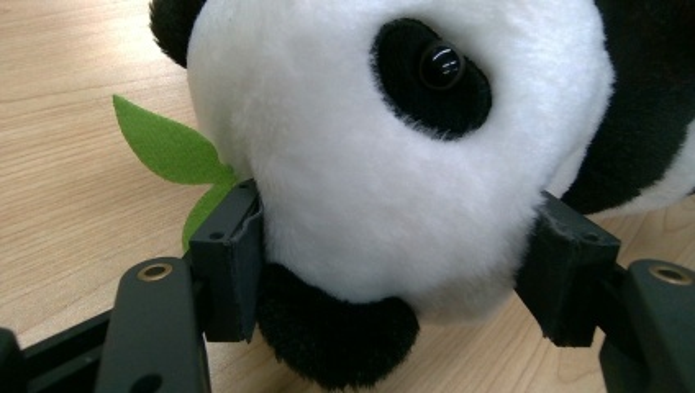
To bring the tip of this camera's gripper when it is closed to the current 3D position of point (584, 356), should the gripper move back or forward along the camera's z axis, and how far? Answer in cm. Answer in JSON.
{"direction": "forward", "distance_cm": 3.3}

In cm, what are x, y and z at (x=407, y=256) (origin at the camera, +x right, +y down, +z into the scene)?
(1.5, 1.5, 8.8)

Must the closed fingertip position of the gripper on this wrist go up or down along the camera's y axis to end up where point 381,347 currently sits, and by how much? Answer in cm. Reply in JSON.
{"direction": "down", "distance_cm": 3.0}

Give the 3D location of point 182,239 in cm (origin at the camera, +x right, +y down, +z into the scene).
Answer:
(-5.9, 1.6, 12.7)

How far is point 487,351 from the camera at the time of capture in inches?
5.43

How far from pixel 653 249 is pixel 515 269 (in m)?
0.166

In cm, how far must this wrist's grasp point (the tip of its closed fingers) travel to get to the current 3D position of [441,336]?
5.8

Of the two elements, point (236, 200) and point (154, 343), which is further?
point (236, 200)

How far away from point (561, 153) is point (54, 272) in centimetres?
15.7

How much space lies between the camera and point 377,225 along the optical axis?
0.086m

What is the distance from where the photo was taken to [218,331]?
0.245ft

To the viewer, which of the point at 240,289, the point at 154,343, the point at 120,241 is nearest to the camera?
the point at 154,343

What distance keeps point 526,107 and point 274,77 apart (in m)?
0.060

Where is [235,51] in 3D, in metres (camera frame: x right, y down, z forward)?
(-0.030, -0.038, 0.093)

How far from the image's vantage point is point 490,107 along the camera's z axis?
0.271 feet

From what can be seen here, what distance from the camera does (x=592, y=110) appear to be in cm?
8.9

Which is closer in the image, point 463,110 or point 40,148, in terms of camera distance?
point 463,110

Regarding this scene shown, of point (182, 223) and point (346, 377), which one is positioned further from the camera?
point (182, 223)

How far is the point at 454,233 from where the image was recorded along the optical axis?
0.282 feet

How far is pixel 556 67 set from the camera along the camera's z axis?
8.2cm

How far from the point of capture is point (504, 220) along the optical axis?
81mm

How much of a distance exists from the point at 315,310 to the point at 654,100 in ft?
0.331

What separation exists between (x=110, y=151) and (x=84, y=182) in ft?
0.055

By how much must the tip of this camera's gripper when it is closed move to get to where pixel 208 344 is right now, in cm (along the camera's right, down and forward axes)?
(-5.5, 4.1, 0.3)

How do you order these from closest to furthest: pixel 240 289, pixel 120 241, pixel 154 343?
pixel 154 343 → pixel 240 289 → pixel 120 241

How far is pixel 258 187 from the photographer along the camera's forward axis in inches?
3.49

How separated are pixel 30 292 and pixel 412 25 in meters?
0.138
